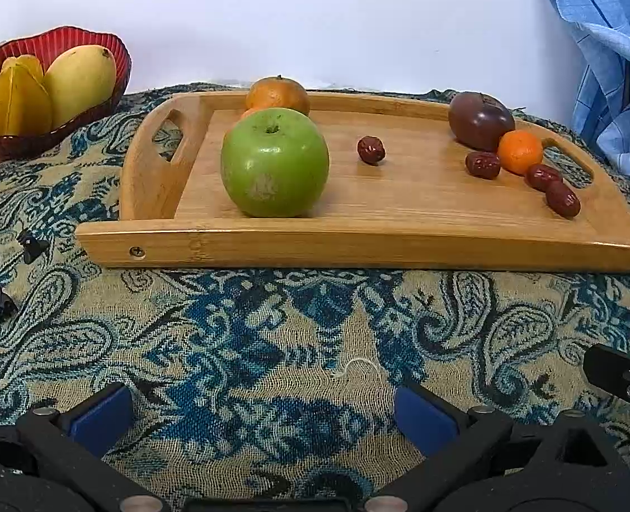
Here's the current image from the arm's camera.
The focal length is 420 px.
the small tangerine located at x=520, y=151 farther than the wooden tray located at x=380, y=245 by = 11 centimeters
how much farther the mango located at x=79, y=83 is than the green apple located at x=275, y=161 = 14 centimeters
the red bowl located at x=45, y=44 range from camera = 41 centimeters
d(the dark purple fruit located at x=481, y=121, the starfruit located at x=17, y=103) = 42 centimeters
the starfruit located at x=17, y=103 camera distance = 30 centimeters
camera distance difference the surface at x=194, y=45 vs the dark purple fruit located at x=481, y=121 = 23 centimeters
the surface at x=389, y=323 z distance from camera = 19 centimeters
